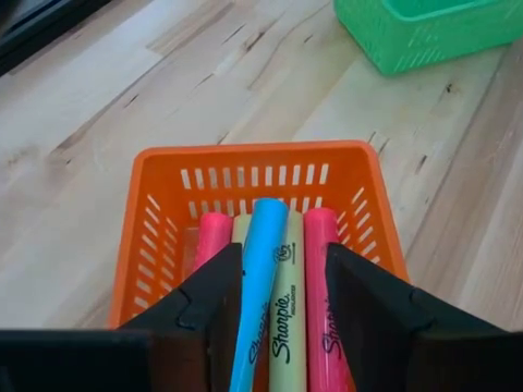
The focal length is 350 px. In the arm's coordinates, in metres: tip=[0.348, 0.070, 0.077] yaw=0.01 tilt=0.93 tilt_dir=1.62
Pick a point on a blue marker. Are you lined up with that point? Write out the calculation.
Blue marker: pixel (257, 284)
Where the gripper would land if it went straight down: (282, 317)
Error right in the picture ~ -0.011 m
Error up in the picture ~ 0.011 m
Picture right, in the arm's axes = (cos(yaw), sin(yaw)) = (cos(0.01), sin(0.01)) = (1.000, 0.010)
Picture up, in the arm's axes = (-sin(yaw), cos(yaw)) = (-0.010, 1.000)
Move = error right * picture right + error up * picture up = -0.011 * (1.000, 0.010) + 0.011 * (-0.010, 1.000) = (-0.011, 0.011) m
New position = tip + move = (0.348, 0.070) + (-0.011, 0.011) = (0.337, 0.081) m
Length of the move = sqrt((-0.011)**2 + 0.011**2) = 0.016 m
Lined up (within 0.02 m)? 0.016 < 0.02, so yes
